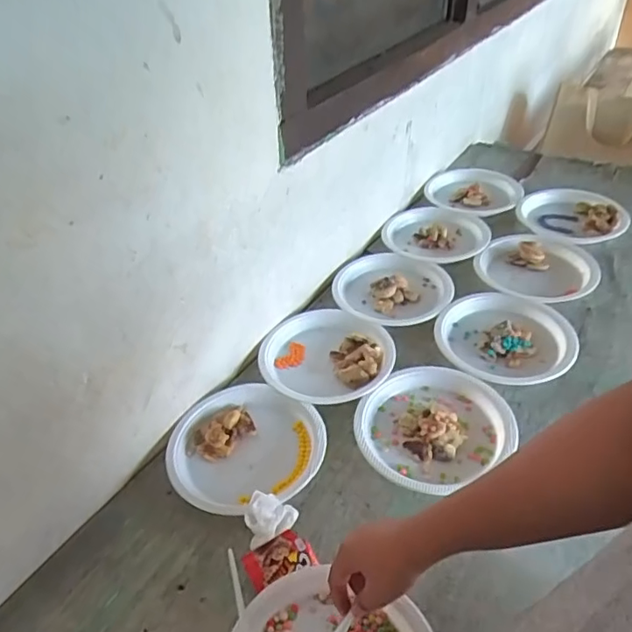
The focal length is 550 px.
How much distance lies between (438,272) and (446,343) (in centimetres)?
19.3

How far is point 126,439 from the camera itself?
68.8 centimetres

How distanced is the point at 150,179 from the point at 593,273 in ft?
2.542

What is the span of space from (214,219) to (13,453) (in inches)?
13.29

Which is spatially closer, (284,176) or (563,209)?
(284,176)

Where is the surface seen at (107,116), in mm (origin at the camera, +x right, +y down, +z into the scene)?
(-195, -186, 511)

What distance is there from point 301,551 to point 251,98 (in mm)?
527

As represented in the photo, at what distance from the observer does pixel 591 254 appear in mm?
1019

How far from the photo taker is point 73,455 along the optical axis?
24.45 inches

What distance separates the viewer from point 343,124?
860mm

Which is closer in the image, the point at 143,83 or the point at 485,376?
the point at 143,83

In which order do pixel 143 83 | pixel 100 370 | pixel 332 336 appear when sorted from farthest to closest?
pixel 332 336
pixel 100 370
pixel 143 83

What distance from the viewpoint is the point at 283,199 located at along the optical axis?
78.8 cm

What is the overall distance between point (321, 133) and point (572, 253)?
1.732 ft

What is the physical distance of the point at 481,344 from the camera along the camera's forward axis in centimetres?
85.6

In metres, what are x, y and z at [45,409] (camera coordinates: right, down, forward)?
(-0.280, 0.097, 0.565)

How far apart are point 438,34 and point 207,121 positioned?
0.797 metres

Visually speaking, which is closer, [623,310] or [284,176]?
[284,176]

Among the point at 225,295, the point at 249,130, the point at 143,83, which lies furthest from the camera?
the point at 225,295

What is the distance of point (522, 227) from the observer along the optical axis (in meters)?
1.084

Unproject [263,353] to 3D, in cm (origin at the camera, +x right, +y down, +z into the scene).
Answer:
(-8.4, 5.9, 86.7)

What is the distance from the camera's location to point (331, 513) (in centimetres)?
66.0

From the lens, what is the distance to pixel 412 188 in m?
1.216
